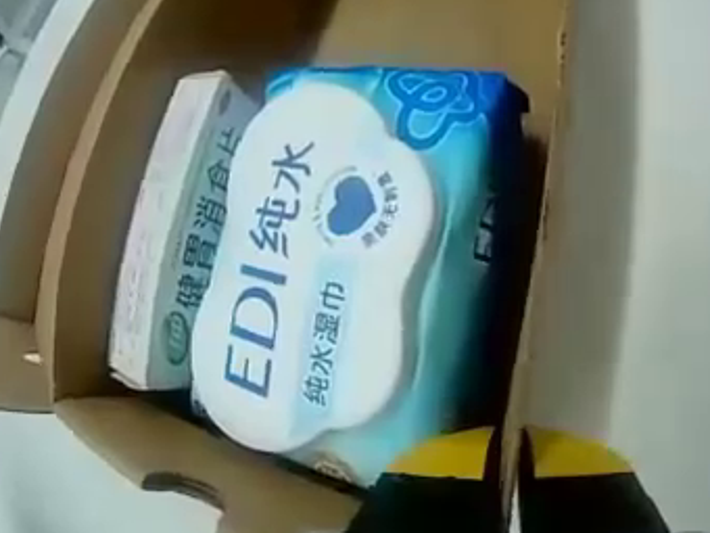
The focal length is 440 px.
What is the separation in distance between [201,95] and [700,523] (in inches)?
9.75

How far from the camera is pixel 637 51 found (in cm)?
14.5

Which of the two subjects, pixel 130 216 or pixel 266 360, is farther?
pixel 130 216

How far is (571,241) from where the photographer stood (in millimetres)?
148

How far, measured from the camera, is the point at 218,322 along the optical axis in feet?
0.438

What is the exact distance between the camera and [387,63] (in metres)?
0.193

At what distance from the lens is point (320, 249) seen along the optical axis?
0.120 m

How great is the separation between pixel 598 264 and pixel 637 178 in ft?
0.124

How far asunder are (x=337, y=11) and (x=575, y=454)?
232 millimetres

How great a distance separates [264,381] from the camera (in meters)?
0.124

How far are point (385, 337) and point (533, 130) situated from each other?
103 millimetres

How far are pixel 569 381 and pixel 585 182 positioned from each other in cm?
7.6

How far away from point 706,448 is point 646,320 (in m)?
0.056

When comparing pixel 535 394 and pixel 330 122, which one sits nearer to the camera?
pixel 330 122

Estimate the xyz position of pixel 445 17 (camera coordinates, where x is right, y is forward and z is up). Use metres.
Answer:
(0.036, 0.184, 0.118)

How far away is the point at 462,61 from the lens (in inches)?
6.91

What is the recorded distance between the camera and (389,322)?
0.359 ft

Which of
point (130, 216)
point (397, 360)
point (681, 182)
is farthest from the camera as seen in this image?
point (130, 216)

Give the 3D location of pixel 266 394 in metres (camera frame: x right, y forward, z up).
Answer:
(-0.027, 0.123, -0.036)

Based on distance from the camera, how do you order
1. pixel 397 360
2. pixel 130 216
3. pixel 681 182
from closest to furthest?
pixel 397 360
pixel 681 182
pixel 130 216

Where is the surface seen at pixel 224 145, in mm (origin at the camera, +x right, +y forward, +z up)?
(-52, 159, 43)

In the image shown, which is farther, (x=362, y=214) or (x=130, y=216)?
(x=130, y=216)

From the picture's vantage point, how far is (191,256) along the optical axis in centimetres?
15.5
